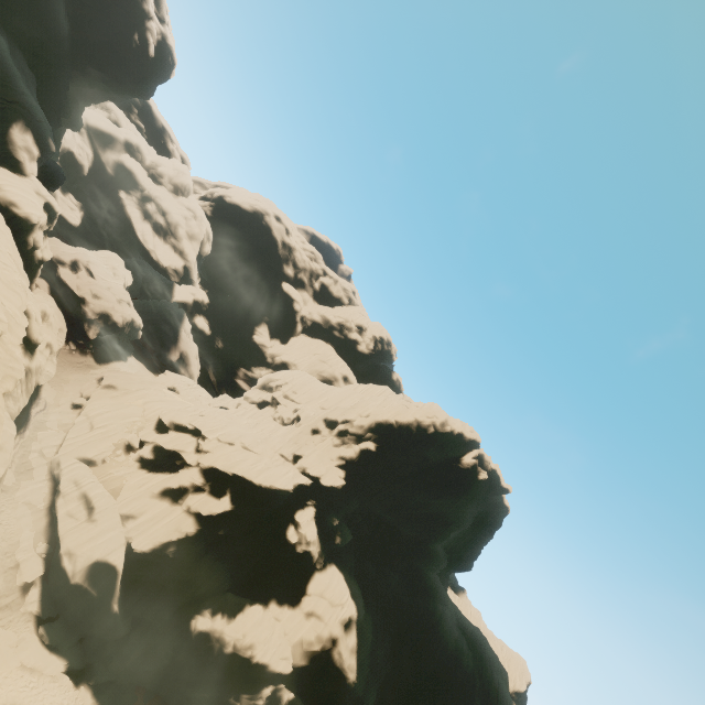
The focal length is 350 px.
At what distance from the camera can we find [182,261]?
245 feet

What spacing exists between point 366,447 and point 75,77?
61.6m

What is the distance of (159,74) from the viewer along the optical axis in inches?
2141

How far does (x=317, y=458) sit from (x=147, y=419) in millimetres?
21763

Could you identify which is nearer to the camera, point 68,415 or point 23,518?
point 23,518

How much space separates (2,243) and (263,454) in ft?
98.2

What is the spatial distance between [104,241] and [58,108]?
31.6m

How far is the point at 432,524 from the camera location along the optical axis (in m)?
47.7

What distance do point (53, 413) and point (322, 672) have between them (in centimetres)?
3810

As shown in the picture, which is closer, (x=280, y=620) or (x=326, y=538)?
(x=280, y=620)

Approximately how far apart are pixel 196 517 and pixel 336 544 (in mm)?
16222

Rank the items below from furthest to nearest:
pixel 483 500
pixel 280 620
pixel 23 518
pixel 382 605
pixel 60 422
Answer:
pixel 483 500 > pixel 382 605 > pixel 60 422 > pixel 280 620 > pixel 23 518

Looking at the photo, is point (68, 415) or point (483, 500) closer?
point (68, 415)

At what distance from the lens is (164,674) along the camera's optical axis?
2941 cm

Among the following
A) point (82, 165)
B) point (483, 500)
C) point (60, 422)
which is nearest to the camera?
point (60, 422)

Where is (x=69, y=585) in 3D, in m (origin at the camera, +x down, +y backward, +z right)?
(18.35, -27.77, -22.26)

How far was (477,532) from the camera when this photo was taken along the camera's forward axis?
185 feet

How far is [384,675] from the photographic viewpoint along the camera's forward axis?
131ft

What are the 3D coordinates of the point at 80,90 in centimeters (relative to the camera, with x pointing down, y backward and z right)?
(-3618, -4875, -3755)

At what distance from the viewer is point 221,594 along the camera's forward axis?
3294cm

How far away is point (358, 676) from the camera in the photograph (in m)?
35.3

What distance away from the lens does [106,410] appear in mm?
40125

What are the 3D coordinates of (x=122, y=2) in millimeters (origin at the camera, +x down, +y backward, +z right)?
(-45796, -46156, -30074)
